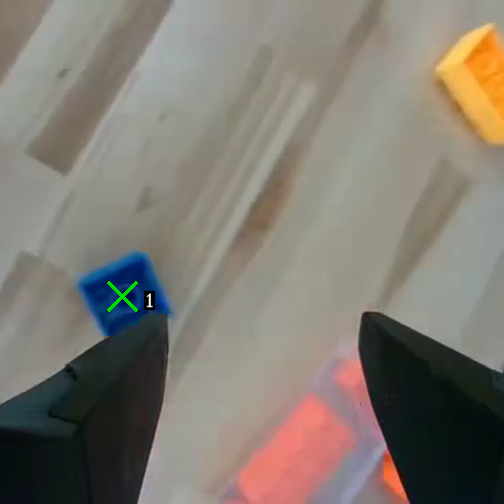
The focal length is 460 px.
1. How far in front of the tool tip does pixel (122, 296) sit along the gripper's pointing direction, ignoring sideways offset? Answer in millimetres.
97
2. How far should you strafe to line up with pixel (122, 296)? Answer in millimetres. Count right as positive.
-61
